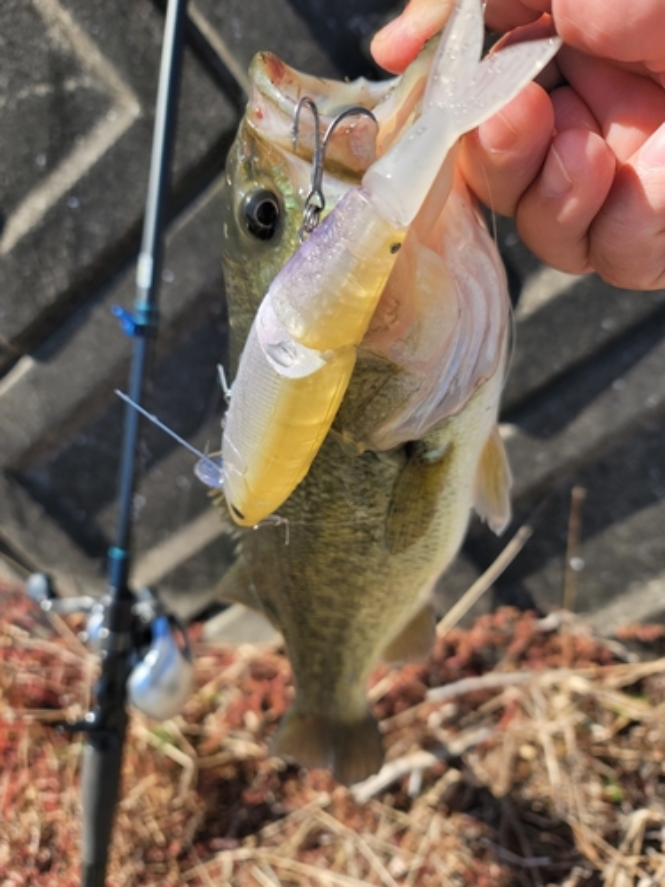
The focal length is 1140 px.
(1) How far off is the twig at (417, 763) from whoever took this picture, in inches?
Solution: 29.8 inches or so.
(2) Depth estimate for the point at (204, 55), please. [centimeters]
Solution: The camera is 60.8 centimeters from the point at (204, 55).
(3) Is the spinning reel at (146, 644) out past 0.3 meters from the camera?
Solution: yep
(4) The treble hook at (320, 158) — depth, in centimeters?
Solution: Roughly 37.3 centimeters.
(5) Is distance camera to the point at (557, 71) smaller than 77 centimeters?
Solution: yep
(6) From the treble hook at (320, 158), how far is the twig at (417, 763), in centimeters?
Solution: ~49.5 centimeters
